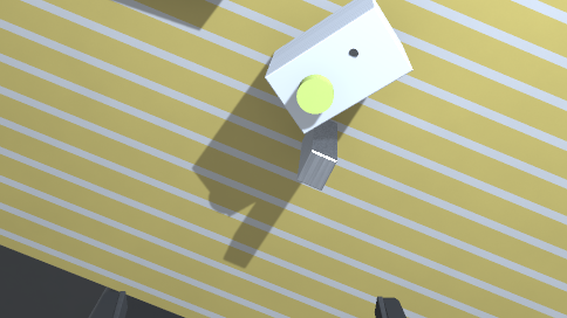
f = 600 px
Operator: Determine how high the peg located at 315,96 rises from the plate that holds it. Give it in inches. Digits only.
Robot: 0.3
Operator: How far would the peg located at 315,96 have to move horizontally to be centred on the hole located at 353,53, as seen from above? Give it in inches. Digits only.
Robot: 1.0
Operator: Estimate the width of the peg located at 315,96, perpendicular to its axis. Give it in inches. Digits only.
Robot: 0.7
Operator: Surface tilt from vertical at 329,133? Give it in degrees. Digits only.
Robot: 0
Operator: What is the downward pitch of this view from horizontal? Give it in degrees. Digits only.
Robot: 66
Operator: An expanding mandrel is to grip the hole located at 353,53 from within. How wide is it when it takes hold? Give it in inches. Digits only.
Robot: 0.2
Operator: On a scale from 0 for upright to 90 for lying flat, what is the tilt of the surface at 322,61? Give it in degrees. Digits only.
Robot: 90
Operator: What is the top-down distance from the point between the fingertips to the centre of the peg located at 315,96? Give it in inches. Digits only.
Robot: 0.6
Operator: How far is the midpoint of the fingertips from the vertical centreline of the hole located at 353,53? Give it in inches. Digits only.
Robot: 1.6
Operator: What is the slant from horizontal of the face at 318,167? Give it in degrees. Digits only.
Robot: 0
